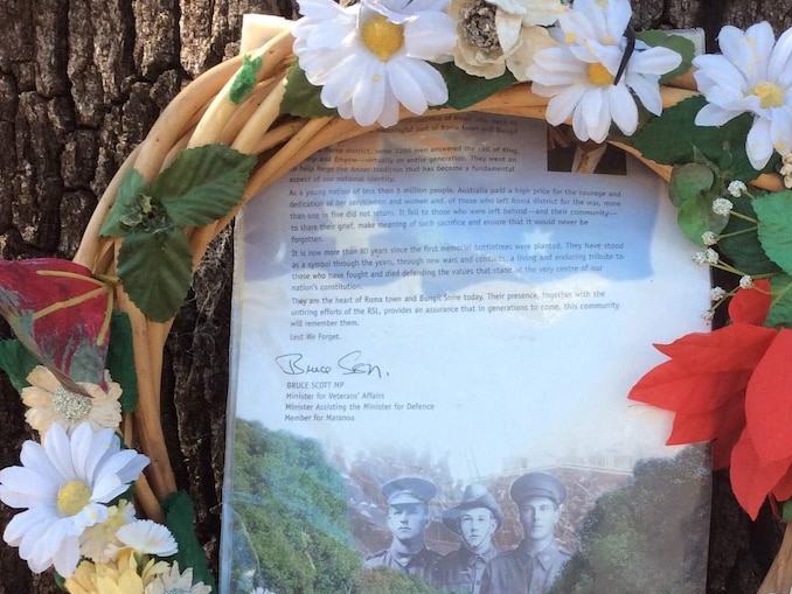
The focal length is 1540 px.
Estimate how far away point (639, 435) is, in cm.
70.5
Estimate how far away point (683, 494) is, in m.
0.714
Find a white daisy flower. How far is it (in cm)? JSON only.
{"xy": [379, 42], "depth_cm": 65.2}
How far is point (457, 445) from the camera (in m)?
0.705
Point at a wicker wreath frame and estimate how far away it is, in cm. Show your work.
Pixel: (289, 152)
Edges: (141, 145), (785, 587)
Apparent span = sqrt((785 - 141)**2 + (587 - 145)**2) = 781 px
Real span ~ 34.6 cm
Distance = focal length * real span / apparent span = 1540 * 34.6 / 781 = 68.2 cm
